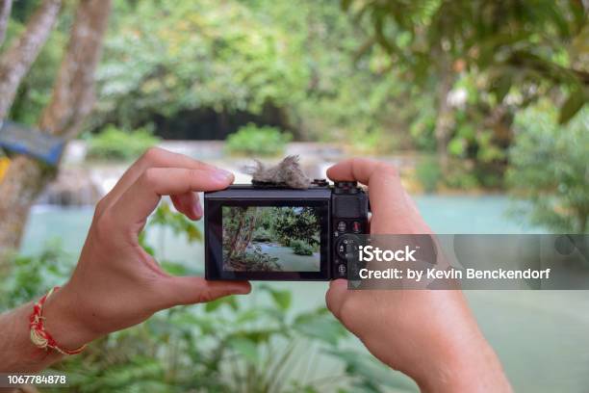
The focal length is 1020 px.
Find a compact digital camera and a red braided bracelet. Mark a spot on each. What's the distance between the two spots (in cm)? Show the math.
Compact digital camera: pixel (283, 231), depth ≈ 66.2 cm
Red braided bracelet: pixel (40, 330), depth ≈ 69.5 cm
Difference across the image ≈ 17.9 cm
Depth difference = 69.5 − 66.2 = 3.3 cm
Distance = √(difference across the image² + depth difference²) = √(17.9² + 3.3²) = 18.2 cm
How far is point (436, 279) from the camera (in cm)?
59.2
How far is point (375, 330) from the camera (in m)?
0.60
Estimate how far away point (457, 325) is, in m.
0.56
